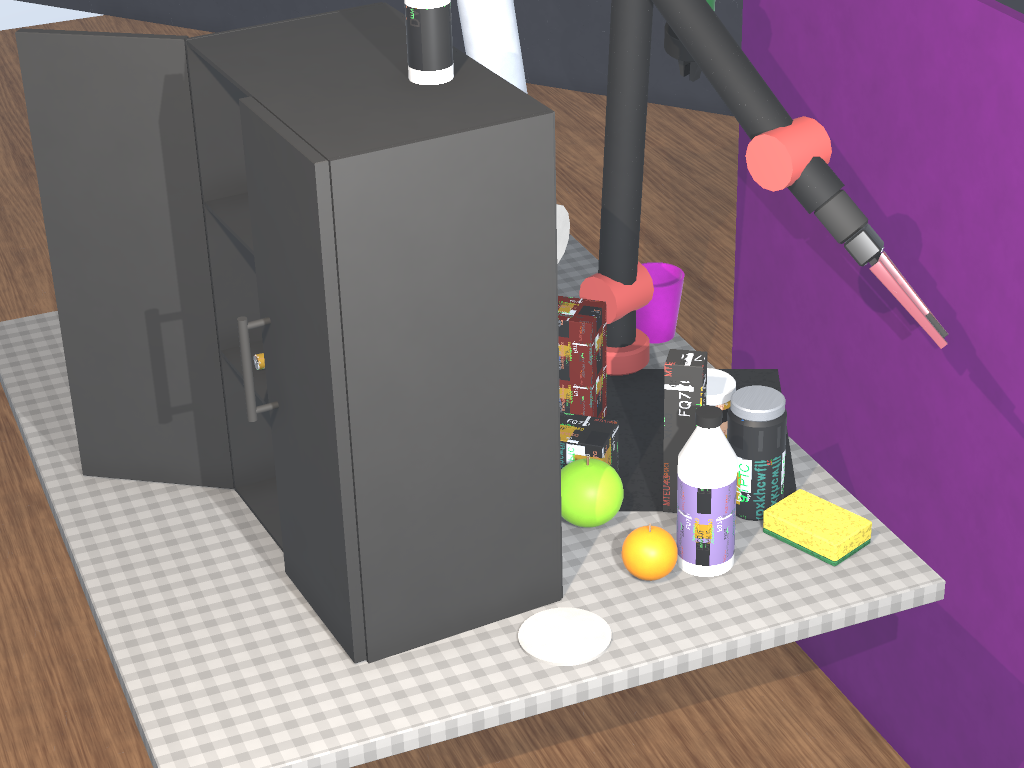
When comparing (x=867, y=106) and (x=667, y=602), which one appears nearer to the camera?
(x=667, y=602)

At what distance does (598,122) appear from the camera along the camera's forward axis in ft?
18.447

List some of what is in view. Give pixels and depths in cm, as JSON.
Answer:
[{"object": "jar", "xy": [758, 448], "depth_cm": 231.0}, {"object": "sponge", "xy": [817, 527], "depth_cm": 229.4}]

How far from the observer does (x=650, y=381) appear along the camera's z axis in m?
2.672

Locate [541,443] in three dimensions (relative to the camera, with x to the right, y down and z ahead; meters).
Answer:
(0.032, 0.064, 2.124)

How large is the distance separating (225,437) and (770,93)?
77.5 centimetres

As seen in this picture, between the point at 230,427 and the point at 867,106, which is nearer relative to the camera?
the point at 230,427

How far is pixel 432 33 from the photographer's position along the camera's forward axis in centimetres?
200.5

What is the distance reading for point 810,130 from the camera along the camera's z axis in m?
2.297

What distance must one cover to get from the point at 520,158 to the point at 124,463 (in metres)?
0.781

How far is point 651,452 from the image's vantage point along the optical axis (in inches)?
98.81

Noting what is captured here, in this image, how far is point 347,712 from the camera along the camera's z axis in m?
2.068

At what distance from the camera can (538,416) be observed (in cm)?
210.7

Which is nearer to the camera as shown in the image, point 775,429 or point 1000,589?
point 775,429

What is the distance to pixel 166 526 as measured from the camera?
2391 mm

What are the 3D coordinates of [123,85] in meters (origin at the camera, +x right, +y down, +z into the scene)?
(-0.435, -0.334, 2.218)

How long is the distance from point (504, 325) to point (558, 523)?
0.267 metres

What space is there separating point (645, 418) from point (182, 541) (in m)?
0.626
